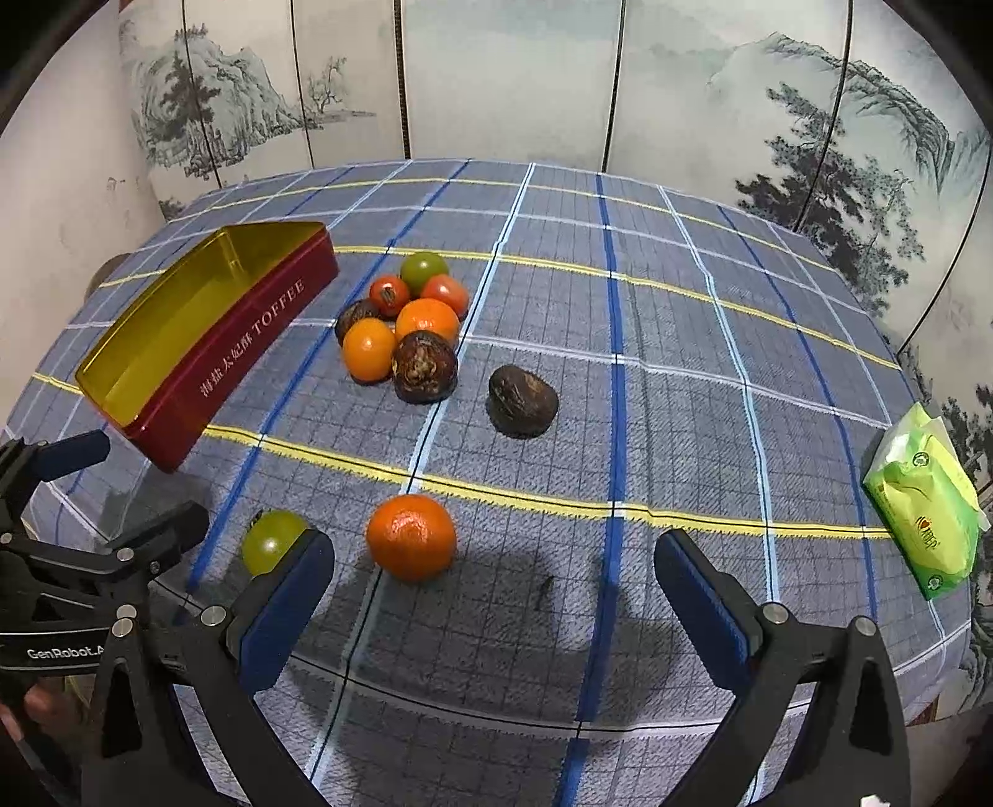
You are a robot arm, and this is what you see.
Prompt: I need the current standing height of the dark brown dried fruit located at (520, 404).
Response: around 3.1 cm

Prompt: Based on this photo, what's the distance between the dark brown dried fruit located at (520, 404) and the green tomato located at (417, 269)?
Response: around 14.2 cm

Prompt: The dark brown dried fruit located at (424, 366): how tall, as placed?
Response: around 3.5 cm

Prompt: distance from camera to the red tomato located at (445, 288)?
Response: around 24.7 cm

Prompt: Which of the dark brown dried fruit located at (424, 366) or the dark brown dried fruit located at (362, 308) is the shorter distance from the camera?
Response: the dark brown dried fruit located at (424, 366)

